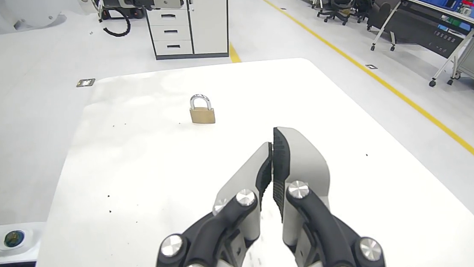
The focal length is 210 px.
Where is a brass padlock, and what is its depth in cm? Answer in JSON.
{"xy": [200, 114], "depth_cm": 39.6}
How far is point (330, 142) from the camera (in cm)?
38.4
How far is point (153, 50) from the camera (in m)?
2.38
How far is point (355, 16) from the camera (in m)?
4.36
